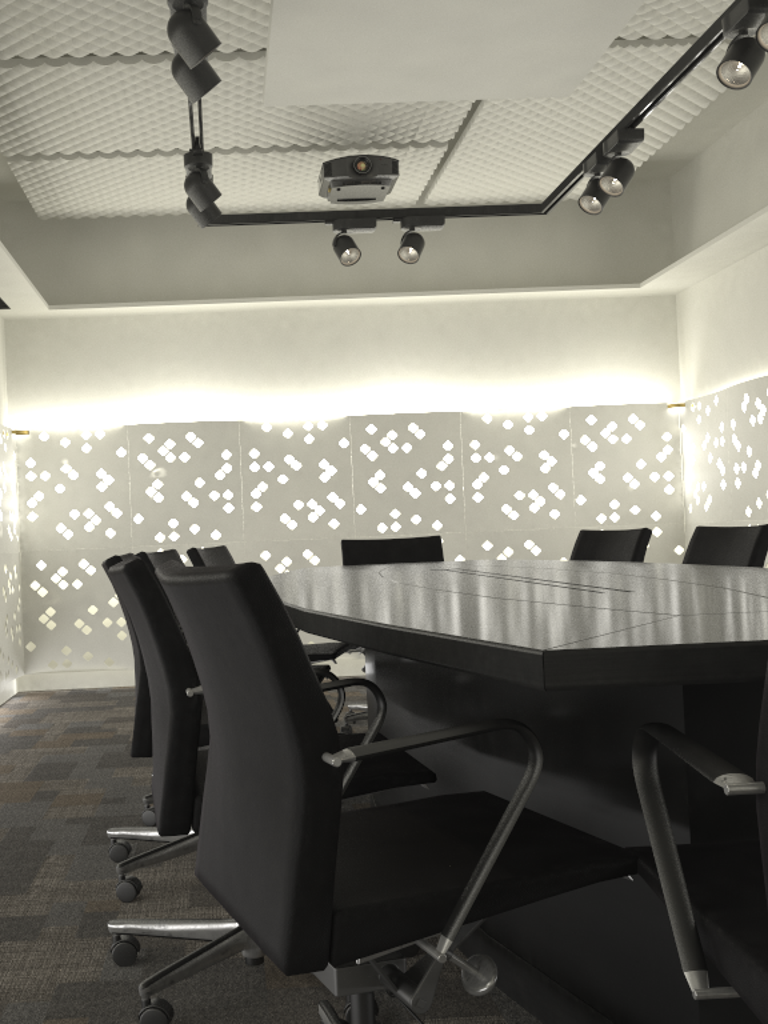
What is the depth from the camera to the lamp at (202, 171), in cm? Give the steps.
Edges: (194, 139), (211, 209)
Real size parallel to the image plane ≈ 24.0 cm
Size in the image = √((211 - 194)² + (209 - 139)²) = 72 px
Focal length ≈ 1180 px
Depth = focal length · real size / size in the image = 1180 · 24.0 / 72 = 393.3 cm
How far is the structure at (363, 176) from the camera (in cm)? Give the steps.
Edges: (318, 179), (398, 177)
Real size parallel to the image plane ≈ 34.9 cm
Size in the image = √((398 - 318)² + (179 - 177)²) = 80 px
Depth = focal length · real size / size in the image = 1180 · 34.9 / 80 = 514.8 cm
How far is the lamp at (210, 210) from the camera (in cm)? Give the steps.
Edges: (198, 172), (202, 227)
Real size parallel to the image plane ≈ 19.3 cm
Size in the image = √((202 - 198)² + (227 - 172)²) = 55 px
Depth = focal length · real size / size in the image = 1180 · 19.3 / 55 = 414.1 cm
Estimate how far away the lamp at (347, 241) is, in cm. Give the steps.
Edges: (350, 217), (350, 266)
Real size parallel to the image plane ≈ 20.0 cm
Size in the image = 266 - 217 = 49 px
Depth = focal length · real size / size in the image = 1180 · 20.0 / 49 = 481.6 cm
